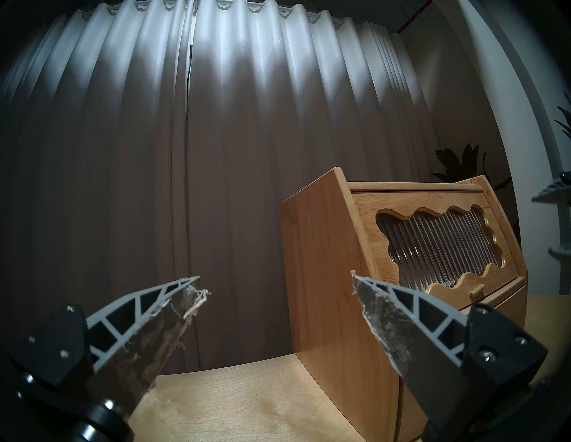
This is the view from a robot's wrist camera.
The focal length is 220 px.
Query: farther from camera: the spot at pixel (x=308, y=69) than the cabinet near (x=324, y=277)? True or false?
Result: true
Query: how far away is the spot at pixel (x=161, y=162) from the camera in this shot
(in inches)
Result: 39.4 in
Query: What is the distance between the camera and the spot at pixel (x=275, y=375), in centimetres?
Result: 43.8 cm
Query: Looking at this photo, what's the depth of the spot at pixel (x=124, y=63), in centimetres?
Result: 101.8 cm
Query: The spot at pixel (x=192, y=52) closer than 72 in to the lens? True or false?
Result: true
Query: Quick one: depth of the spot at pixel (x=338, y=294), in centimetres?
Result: 30.9 cm
